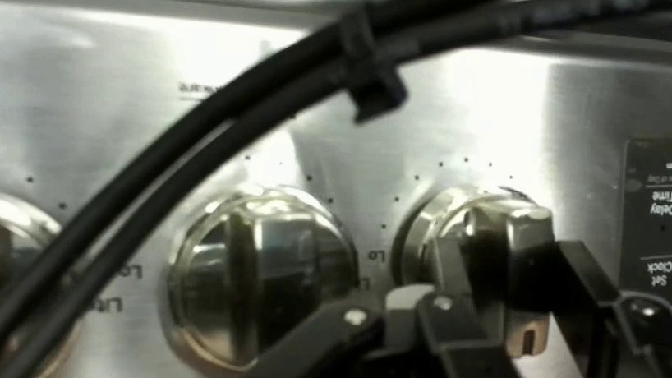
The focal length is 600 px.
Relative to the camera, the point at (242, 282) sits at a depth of 15.3 centimeters.
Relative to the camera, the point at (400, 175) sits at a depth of 18.9 centimeters.
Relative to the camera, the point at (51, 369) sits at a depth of 15.4 centimeters.
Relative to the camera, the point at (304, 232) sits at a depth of 15.9 centimeters.
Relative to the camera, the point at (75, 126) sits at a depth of 16.1 centimeters.
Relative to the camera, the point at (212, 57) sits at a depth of 16.8 centimeters.
